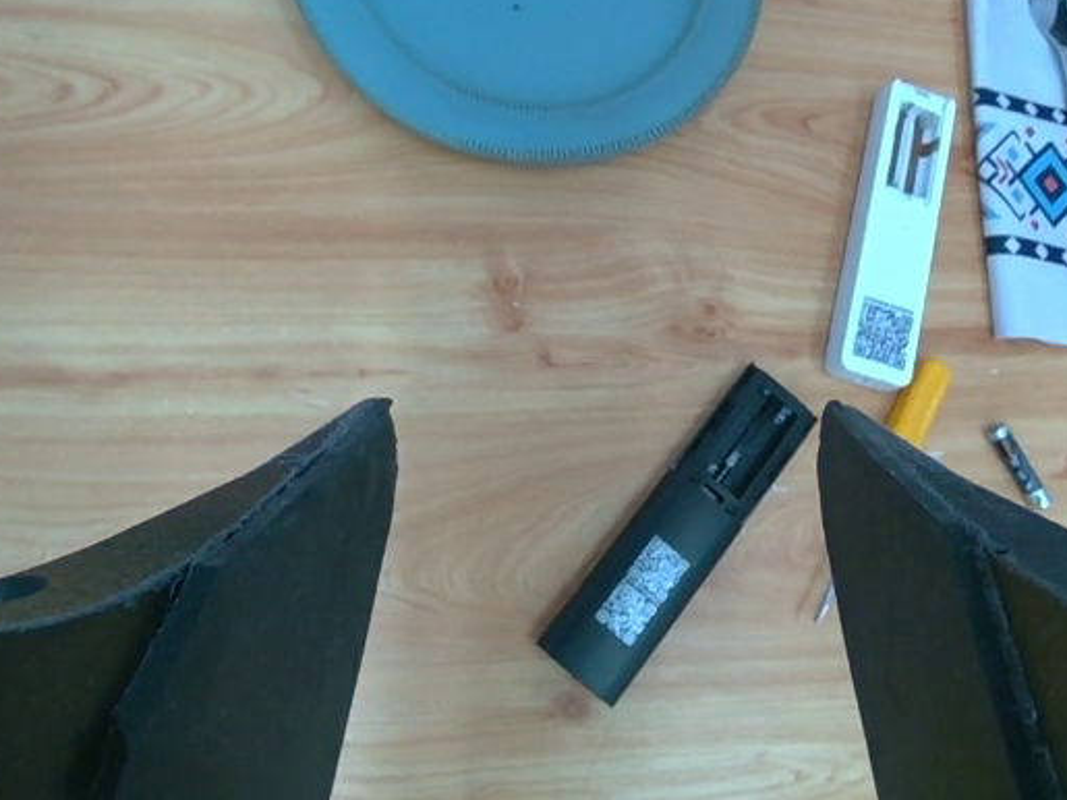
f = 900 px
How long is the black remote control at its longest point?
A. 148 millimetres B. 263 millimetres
A. 148 millimetres

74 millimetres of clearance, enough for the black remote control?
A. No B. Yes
B. Yes

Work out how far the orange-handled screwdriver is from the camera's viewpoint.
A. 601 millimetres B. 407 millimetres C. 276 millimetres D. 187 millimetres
B. 407 millimetres

